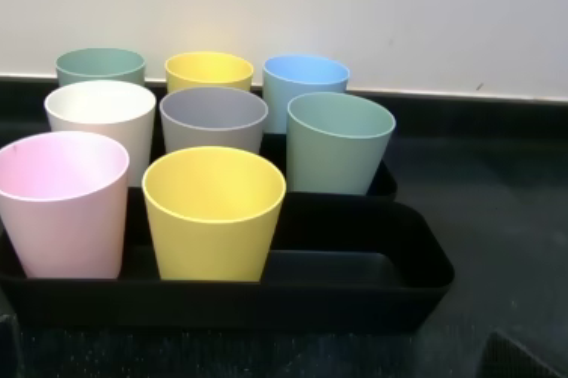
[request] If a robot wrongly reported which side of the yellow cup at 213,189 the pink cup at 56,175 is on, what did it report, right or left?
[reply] right
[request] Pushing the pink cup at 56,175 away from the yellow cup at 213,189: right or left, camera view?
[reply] left
